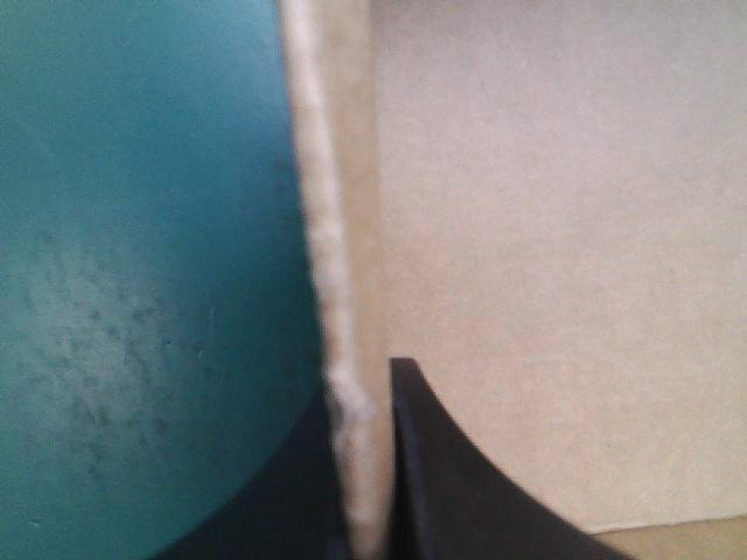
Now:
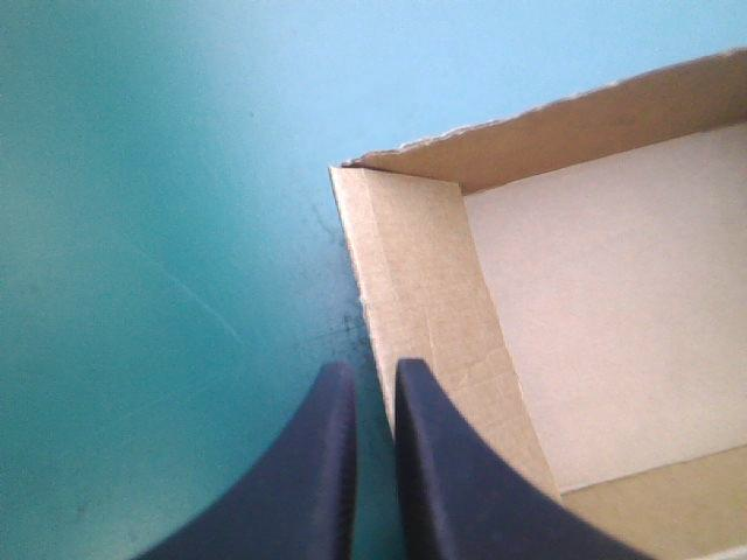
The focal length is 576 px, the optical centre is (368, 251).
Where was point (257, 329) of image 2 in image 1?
[77, 158]
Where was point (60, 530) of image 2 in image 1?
out of view
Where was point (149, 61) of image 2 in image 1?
out of view
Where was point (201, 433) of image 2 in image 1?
out of view
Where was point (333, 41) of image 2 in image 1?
out of view
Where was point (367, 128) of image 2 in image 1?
out of view
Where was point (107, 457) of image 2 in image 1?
out of view
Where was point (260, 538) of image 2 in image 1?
on the gripper
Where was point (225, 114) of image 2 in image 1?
out of view
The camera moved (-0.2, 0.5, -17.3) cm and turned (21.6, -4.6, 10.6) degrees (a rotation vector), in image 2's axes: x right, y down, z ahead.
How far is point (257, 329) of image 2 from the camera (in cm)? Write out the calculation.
Same point in image 1: (77, 158)
Lens distortion: small
Corrected for the turn = (77, 158) rotated by (-21.6, 4.6, -10.6) degrees = (134, 427)
Shift in x = 134 − 257 = -123 px
Pixels from centre = 134 − 368 = -234 px
Depth = (focal length × move right − pixels from centre × move ahead) / shift = (576 × (-0.2) − (-234) × (-17.3)) / (-123) = (-115.2 − 4048.2) / (-123) = -4163.4 / (-123) = 33.8 cm
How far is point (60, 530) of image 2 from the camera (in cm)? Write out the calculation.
Same point in image 1: out of view, so can't triangulate
Estimated depth ≈ 32.6 cm
